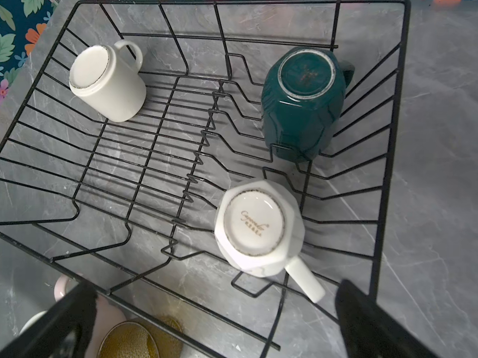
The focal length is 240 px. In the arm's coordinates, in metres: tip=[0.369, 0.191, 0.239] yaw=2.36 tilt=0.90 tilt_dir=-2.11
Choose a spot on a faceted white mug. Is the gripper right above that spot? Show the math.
Faceted white mug: at (258, 233)
Spot straight below the gripper: (263, 276)
Error right in the picture ≈ 0.012 m, ignoring height (the point only appears left of the landing spot because of the viewpoint)
Error up in the picture ≈ 0.030 m
Picture right, in the arm's axes = (cos(yaw), sin(yaw)) = (cos(2.36), sin(2.36)) = (-0.710, 0.704)
Picture up, in the arm's axes = (-sin(yaw), cos(yaw)) = (-0.704, -0.710)
Move = error right * picture right + error up * picture up = 0.012 * (-0.710, 0.704) + 0.030 * (-0.704, -0.710) = (-0.030, -0.013) m
Goal = tip + move = (0.369, 0.191) + (-0.030, -0.013) = (0.339, 0.178) m
Length of the move = sqrt((-0.030)^2 + (-0.013)^2) = 0.033 m
Lined up (within 0.02 m)? 0.033 >= 0.02, so no
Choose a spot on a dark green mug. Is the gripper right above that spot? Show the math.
Dark green mug: at (299, 107)
Spot straight below the gripper: (263, 276)
Error right in the picture ≈ 0.053 m
Error up in the picture ≈ 0.124 m
Picture right, in the arm's axes = (cos(yaw), sin(yaw)) = (cos(2.36), sin(2.36)) = (-0.710, 0.704)
Picture up, in the arm's axes = (-sin(yaw), cos(yaw)) = (-0.704, -0.710)
Move = error right * picture right + error up * picture up = 0.053 * (-0.710, 0.704) + 0.124 * (-0.704, -0.710) = (-0.125, -0.051) m
Goal = tip + move = (0.369, 0.191) + (-0.125, -0.051) = (0.244, 0.140) m
Length of the move = sqrt((-0.125)^2 + (-0.051)^2) = 0.135 m
Lined up (within 0.02 m)? 0.135 >= 0.02, so no
